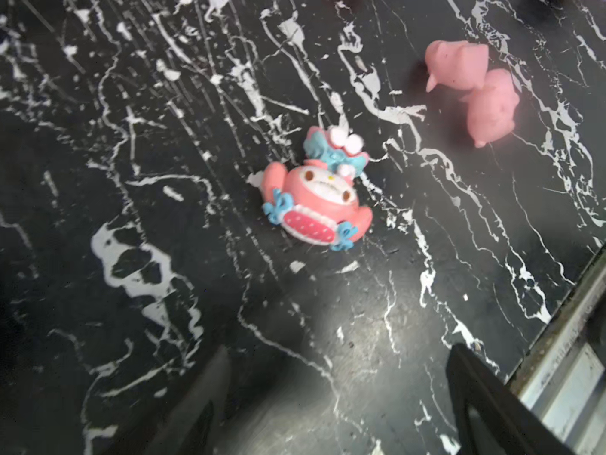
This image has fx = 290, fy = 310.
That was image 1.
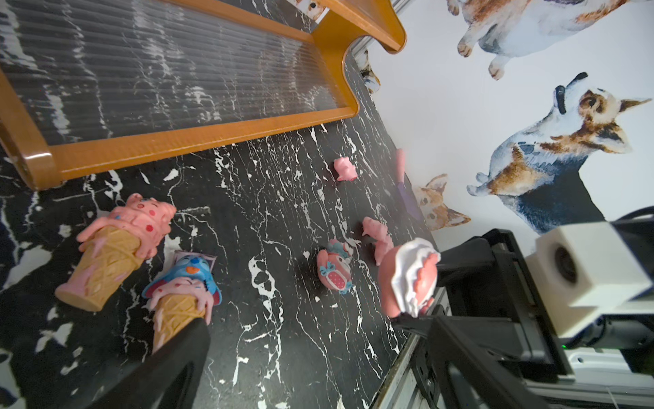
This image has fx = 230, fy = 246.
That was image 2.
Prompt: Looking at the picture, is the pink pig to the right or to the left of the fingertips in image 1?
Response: Right.

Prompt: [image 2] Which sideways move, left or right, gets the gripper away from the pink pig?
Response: Right.

